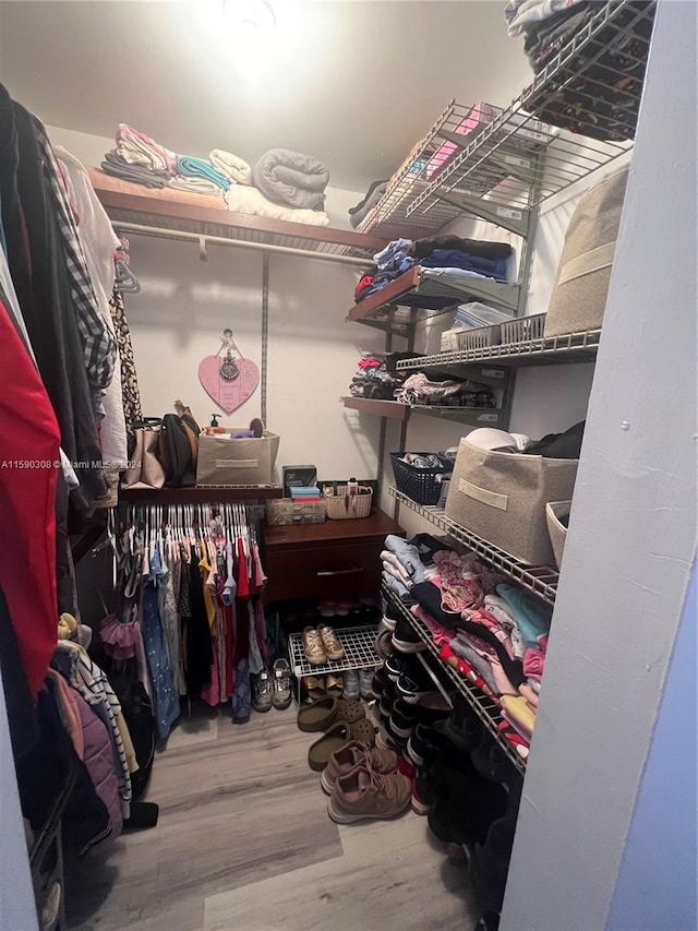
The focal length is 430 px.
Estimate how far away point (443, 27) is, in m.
1.265
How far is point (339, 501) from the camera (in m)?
2.101
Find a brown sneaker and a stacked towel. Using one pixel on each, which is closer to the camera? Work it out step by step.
Brown sneaker: at (369, 795), depth ~ 144.2 cm
Stacked towel: at (291, 179), depth ~ 173.9 cm
Compare the depths: 144.2 < 173.9
Closer to the camera: brown sneaker
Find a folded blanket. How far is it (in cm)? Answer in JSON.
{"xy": [269, 209], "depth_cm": 173.7}
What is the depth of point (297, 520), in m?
2.044
